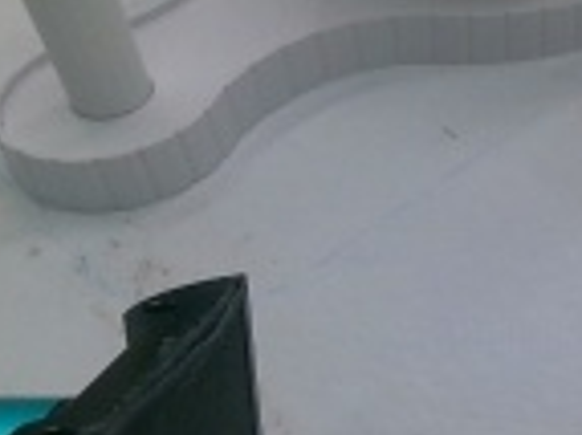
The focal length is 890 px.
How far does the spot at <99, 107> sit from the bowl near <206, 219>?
bowl not visible
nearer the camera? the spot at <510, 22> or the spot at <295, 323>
the spot at <295, 323>
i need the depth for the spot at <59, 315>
208 mm
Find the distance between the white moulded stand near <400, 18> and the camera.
249 mm
